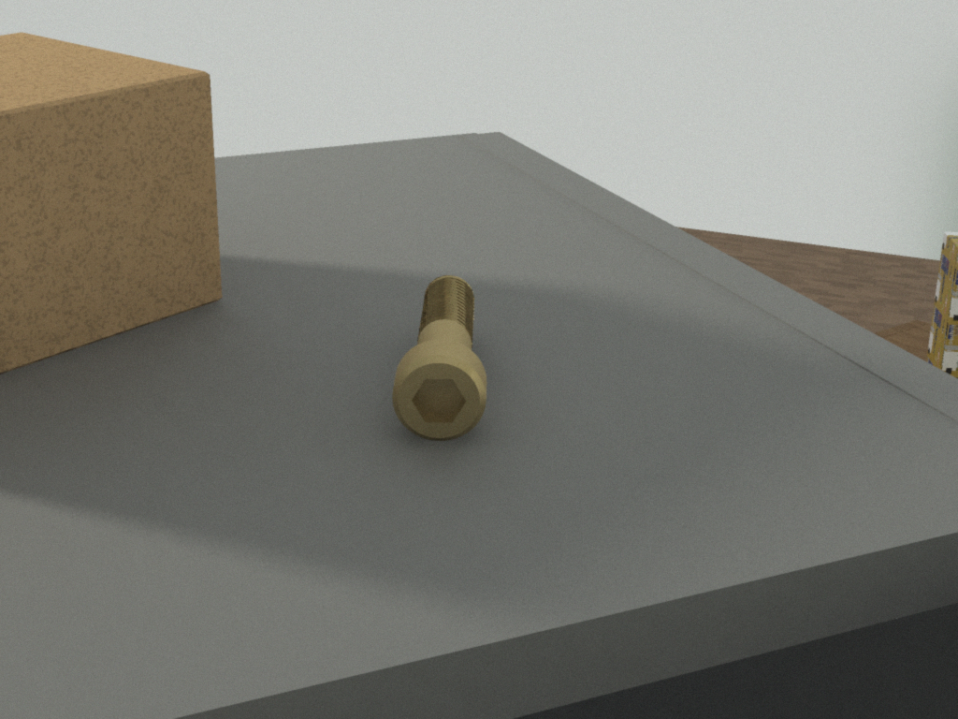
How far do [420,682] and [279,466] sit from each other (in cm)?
7.2

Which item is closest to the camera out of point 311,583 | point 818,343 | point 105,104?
point 311,583

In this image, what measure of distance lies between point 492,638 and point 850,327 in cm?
16.2

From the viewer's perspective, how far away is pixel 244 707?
0.726 ft

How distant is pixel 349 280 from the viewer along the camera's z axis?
391 mm

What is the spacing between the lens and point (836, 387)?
0.331 metres

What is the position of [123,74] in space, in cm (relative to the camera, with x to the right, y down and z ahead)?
(-8.2, -6.6, 35.0)

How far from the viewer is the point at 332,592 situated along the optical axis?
0.818ft

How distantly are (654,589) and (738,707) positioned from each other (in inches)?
6.93

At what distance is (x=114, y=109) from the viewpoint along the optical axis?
0.336m

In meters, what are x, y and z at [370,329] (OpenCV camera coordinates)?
(-0.026, -0.007, 0.359)

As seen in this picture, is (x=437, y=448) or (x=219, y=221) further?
(x=219, y=221)

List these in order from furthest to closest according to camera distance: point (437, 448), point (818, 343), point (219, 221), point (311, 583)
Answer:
point (219, 221) > point (818, 343) > point (437, 448) > point (311, 583)

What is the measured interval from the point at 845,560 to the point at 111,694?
0.124m

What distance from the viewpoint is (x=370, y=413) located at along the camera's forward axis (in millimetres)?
315

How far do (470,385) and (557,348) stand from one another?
0.057m

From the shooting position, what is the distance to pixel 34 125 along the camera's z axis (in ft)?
1.052

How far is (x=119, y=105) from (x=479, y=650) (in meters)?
0.164

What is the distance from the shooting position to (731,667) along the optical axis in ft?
1.357

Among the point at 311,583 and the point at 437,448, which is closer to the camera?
the point at 311,583

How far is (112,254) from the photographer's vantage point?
1.134ft

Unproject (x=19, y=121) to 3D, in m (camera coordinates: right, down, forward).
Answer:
(-0.096, -0.050, 0.318)
